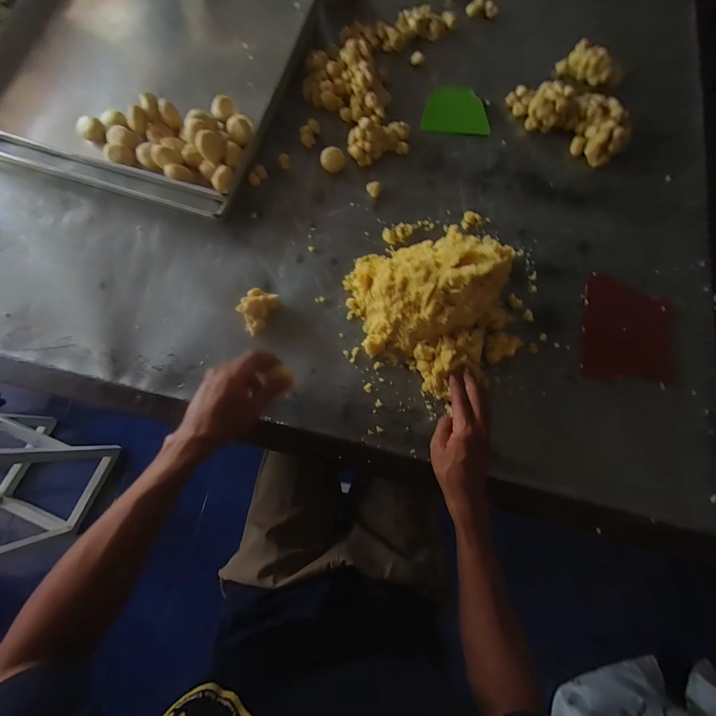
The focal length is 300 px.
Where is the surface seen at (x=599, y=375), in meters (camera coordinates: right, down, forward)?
(0.392, 0.028, 0.493)

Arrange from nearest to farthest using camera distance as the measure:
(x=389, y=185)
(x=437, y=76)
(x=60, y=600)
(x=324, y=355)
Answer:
(x=60, y=600) → (x=324, y=355) → (x=389, y=185) → (x=437, y=76)

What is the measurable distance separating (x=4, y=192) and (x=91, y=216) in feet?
0.514

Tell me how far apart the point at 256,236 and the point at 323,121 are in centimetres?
26.0

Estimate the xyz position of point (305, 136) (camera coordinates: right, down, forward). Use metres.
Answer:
(-0.093, -0.394, 0.540)

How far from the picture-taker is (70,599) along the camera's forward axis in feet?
0.905

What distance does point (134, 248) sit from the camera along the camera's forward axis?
0.497 meters

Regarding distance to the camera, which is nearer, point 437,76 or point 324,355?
point 324,355

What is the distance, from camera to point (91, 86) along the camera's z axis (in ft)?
1.796

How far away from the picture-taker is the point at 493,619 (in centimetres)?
33.6

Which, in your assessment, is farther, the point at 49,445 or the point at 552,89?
the point at 49,445

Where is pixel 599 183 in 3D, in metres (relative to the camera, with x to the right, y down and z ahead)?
(0.440, -0.318, 0.554)

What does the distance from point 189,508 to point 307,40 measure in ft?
4.224

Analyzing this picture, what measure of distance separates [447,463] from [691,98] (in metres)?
0.877

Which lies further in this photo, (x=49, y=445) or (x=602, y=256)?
(x=49, y=445)

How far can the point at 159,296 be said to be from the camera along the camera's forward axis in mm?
479

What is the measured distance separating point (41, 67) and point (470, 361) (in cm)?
90.3

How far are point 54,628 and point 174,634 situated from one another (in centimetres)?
94.0

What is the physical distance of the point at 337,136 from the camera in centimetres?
55.2

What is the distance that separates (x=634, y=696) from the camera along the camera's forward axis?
0.846 metres

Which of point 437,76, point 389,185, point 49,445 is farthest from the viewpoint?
point 49,445

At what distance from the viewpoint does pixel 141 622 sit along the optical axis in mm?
892

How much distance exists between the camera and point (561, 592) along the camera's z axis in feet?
3.206
